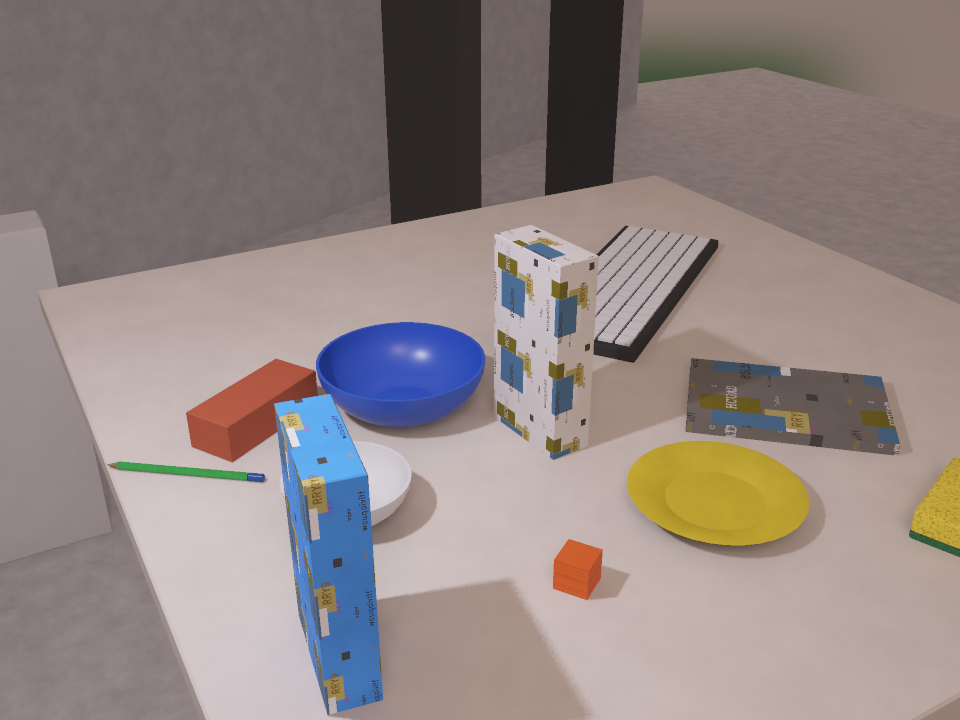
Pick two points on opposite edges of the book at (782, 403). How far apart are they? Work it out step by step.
True span ≈ 18.5 cm
Endpoints: (688, 393), (892, 416)
Span in the image = √((892 − 688)² + (416 − 393)²) = 205 px
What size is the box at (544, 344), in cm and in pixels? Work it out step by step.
True span ≈ 19.4 cm
Endpoints: (542, 451), (547, 232)
Span in the image = √((547 − 542)² + (451 − 232)²) = 219 px
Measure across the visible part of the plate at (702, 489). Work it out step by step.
True span ≈ 14.5 cm
Endpoints: (627, 476), (808, 509)
Span in the image = √((808 − 627)² + (509 − 476)²) = 184 px
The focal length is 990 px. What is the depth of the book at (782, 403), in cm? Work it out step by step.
Distance from the camera = focal length × true span ÷ span in the image = 990 × 18.5 ÷ 205 = 89.3 cm
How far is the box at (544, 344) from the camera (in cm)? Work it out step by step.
Distance from the camera = focal length × true span ÷ span in the image = 990 × 19.4 ÷ 219 = 87.7 cm
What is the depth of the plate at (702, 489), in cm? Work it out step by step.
Distance from the camera = focal length × true span ÷ span in the image = 990 × 14.5 ÷ 184 = 78.0 cm
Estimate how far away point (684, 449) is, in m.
0.862
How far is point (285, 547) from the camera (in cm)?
76.5
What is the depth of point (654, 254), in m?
1.253
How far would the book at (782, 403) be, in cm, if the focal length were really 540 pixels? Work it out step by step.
Distance from the camera = focal length × true span ÷ span in the image = 540 × 18.5 ÷ 205 = 48.7 cm
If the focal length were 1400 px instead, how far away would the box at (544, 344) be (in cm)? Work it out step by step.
Distance from the camera = focal length × true span ÷ span in the image = 1400 × 19.4 ÷ 219 = 124.0 cm
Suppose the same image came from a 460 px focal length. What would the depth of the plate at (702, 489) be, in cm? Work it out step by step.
Distance from the camera = focal length × true span ÷ span in the image = 460 × 14.5 ÷ 184 = 36.2 cm
